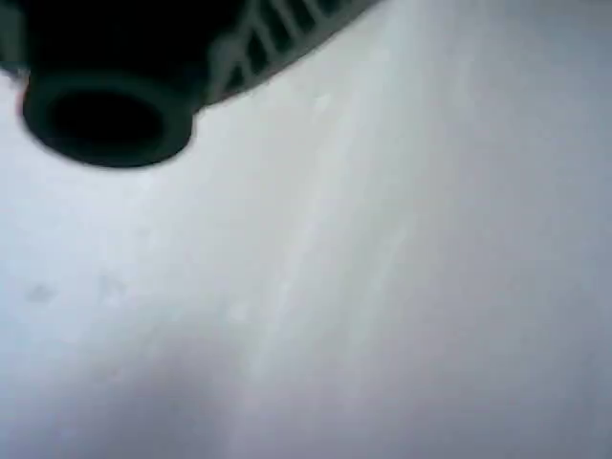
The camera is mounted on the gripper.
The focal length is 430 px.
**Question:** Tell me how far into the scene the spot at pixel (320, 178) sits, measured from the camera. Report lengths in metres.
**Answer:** 0.197 m

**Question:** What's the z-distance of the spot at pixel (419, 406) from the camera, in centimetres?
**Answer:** 22.7 cm

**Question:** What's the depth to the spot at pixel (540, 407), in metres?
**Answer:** 0.227 m

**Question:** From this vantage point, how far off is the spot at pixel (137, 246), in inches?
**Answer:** 8.0 in

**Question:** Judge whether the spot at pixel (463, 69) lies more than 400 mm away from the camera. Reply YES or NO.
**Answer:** NO

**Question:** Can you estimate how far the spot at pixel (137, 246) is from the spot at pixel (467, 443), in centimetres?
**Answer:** 19.9 cm

